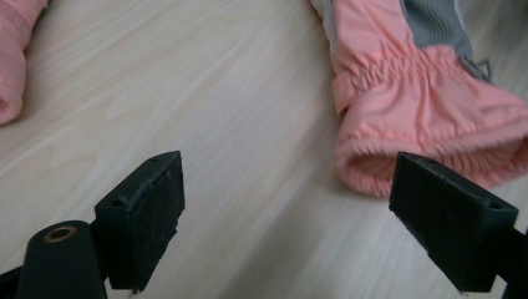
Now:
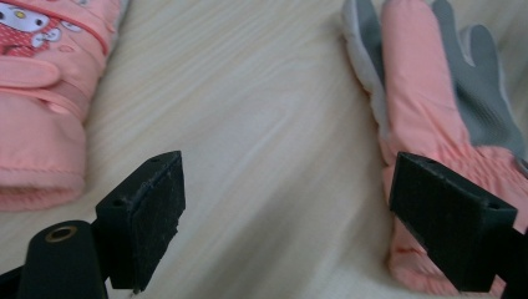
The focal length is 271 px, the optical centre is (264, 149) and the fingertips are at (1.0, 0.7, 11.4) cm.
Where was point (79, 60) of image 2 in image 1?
out of view
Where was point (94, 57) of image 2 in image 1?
out of view
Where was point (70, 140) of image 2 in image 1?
[5, 56]
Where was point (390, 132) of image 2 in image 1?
[336, 41]
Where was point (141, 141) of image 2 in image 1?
[89, 68]
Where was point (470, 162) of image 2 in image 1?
[413, 60]
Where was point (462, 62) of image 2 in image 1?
out of view
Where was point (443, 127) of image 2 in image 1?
[387, 28]
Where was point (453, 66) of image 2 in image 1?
out of view
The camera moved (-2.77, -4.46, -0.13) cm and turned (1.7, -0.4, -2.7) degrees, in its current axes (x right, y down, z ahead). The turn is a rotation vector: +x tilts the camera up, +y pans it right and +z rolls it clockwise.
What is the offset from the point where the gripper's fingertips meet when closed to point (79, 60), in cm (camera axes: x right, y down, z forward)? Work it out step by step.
In image 1: out of view, so can't triangulate
Estimated depth: about 15.8 cm
Right of the camera: about -10.9 cm
Down from the camera: about -5.3 cm
From the fingertips = (right, down, depth) - fingertips = (-10.9, -5.3, 15.8) - (1.0, 0.7, 11.4) = (-11.9, -6.0, 4.4) cm
Would closing now pinch that exact spot? no
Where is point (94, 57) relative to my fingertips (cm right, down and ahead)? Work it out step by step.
In image 1: out of view, so can't triangulate
Estimated depth: about 16.6 cm
Right of the camera = (x - centre x) * depth / focal length = (94 - 264) * 16.6 / 271 = -10.4 cm
Down from the camera = (y - centre y) * depth / focal length = (57 - 149) * 16.6 / 271 = -5.6 cm
From the fingertips = (right, down, depth) - fingertips = (-10.4, -5.6, 16.6) - (1.0, 0.7, 11.4) = (-11.4, -6.3, 5.2) cm
Would closing now pinch that exact spot? no
